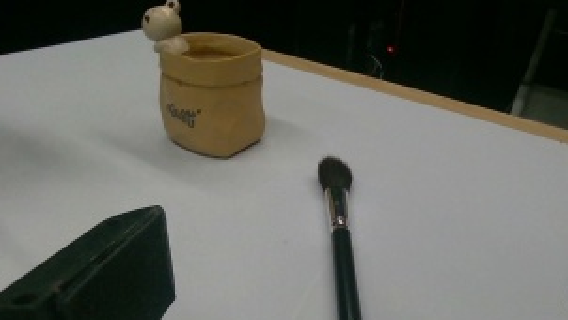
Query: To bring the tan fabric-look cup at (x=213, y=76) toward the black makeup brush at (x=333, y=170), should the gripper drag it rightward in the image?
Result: yes
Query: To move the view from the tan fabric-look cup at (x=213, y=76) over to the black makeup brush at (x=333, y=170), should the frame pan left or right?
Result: right
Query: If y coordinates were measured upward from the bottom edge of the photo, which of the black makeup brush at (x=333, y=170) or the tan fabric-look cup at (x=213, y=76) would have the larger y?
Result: the tan fabric-look cup
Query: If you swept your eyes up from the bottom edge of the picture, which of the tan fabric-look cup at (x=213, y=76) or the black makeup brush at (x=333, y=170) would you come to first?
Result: the black makeup brush
